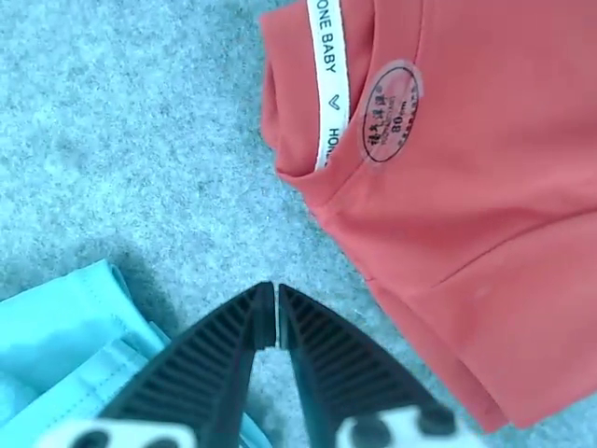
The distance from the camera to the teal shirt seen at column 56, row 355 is 0.172 m.
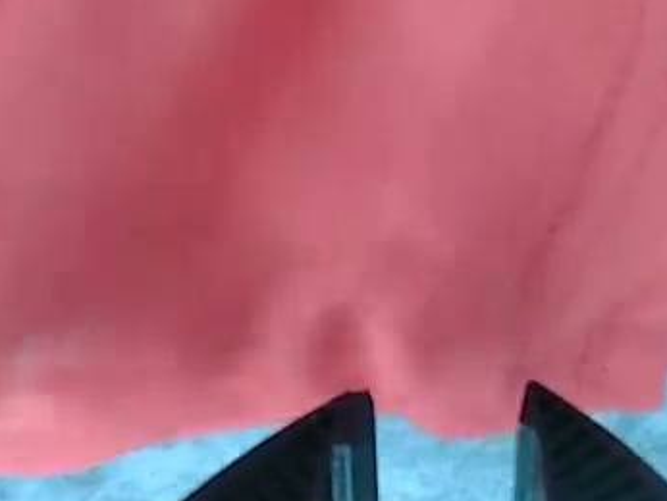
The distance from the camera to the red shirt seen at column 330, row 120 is 0.109 m.
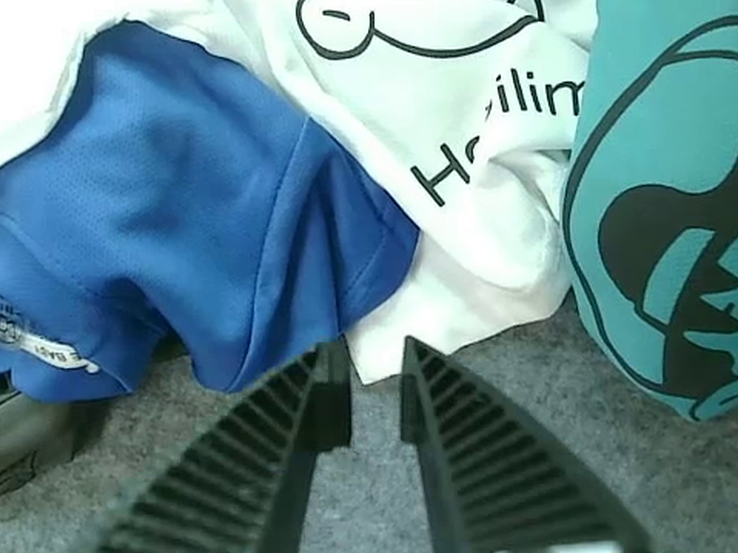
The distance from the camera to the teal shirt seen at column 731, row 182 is 0.177 m.
